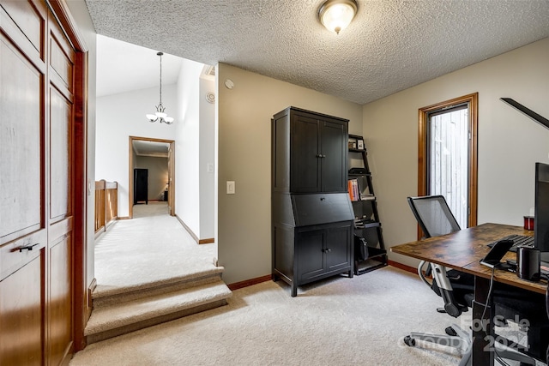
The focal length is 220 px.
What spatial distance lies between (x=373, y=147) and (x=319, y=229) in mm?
1720

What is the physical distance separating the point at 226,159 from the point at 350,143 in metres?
1.89

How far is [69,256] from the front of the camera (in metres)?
1.43

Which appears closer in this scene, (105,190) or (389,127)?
(389,127)

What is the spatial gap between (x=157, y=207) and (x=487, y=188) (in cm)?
863

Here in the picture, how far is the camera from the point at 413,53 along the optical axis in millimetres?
2094

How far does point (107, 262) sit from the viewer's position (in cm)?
237

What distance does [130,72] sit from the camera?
4562 mm

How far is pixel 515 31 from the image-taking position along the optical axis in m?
1.77

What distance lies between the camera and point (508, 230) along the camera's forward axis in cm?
178

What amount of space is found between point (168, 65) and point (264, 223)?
4.26m

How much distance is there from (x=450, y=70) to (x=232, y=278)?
331 cm

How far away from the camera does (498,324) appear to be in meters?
1.33

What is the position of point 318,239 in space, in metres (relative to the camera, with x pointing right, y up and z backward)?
(0.48, -0.62, -2.36)

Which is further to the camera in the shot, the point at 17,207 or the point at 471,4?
the point at 471,4

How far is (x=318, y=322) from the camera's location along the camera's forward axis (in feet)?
5.94

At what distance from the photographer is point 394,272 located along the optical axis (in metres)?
2.83

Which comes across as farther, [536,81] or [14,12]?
[536,81]

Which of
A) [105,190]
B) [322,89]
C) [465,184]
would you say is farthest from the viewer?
[105,190]

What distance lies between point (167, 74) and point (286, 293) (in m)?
5.36

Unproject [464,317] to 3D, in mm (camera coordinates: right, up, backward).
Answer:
(1621, -1149, -1854)

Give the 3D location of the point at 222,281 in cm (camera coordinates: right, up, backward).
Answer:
(-54, -102, -224)

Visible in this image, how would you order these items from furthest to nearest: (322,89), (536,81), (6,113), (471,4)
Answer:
(322,89)
(536,81)
(471,4)
(6,113)
